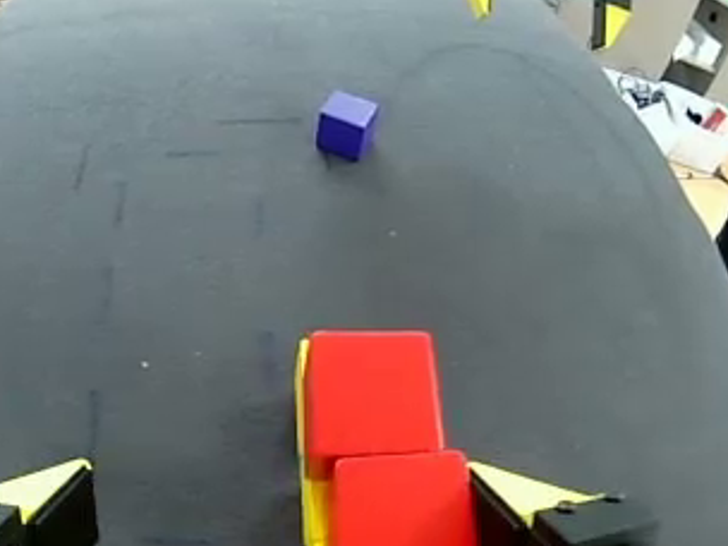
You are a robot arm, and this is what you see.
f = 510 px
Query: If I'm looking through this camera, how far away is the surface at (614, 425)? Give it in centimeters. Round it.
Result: 26 cm
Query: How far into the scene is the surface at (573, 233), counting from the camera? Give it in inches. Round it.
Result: 13 in
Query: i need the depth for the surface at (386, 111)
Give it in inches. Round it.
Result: 15 in
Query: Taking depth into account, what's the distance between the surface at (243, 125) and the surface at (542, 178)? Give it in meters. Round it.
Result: 0.22 m
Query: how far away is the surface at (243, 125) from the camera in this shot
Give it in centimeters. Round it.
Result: 33 cm
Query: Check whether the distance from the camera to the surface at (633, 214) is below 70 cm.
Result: Yes
